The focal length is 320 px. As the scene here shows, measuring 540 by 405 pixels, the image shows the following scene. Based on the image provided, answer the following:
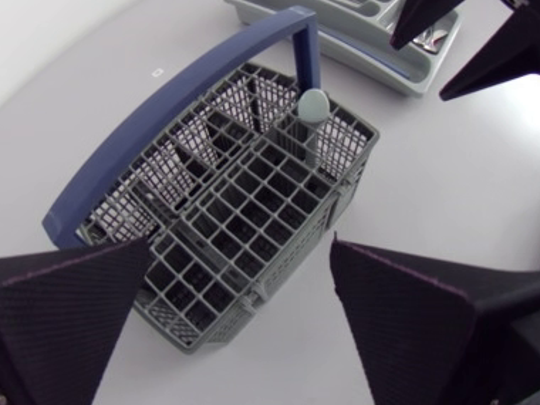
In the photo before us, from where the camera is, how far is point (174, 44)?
0.489 metres

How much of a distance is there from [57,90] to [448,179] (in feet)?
2.117

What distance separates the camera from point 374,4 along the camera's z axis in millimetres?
443

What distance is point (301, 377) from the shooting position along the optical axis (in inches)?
10.95

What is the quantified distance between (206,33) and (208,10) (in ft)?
0.262

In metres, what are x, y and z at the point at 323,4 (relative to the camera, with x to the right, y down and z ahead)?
(0.091, -0.311, 0.440)

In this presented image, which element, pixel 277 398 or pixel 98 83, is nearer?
pixel 277 398

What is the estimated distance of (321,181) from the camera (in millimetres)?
230

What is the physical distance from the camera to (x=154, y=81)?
1.483ft

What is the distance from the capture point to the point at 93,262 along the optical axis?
0.070 meters

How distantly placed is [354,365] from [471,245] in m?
0.185

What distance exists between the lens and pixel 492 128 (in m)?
0.378

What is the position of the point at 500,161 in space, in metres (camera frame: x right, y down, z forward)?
(0.317, -0.045, 0.357)

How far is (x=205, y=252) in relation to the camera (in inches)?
8.52

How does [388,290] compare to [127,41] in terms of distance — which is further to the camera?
[127,41]

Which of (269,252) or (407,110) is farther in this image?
(407,110)

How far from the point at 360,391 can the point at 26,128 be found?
62.4 centimetres
